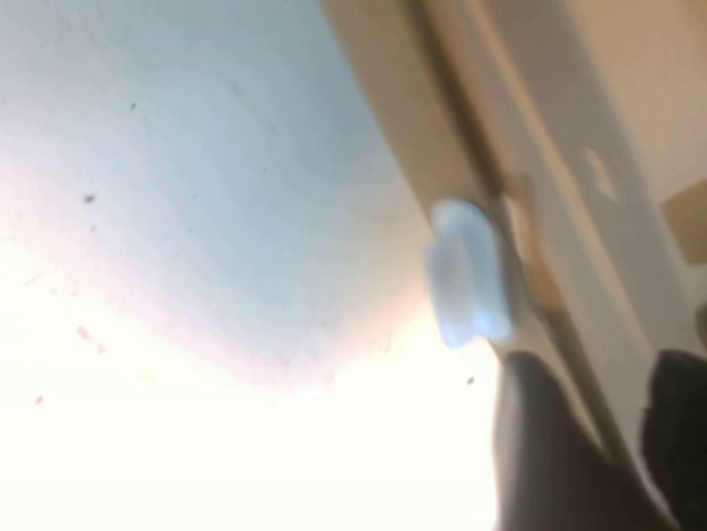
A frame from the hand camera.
The distance from the camera to pixel 465,406 is 336 millimetres.
The depth at pixel 126,340 is 233 millimetres.
Checking pixel 685,436 against pixel 33,201, the farther from the camera turns out to be pixel 33,201.
The distance between the lens and pixel 692,427 is 103 millimetres.
The depth of pixel 308,169 is 288 millimetres.
The distance from the camera to pixel 441,371 comes out to 328 millimetres.
Pixel 441,371 lies at a distance from pixel 126,340 of about 157 millimetres.
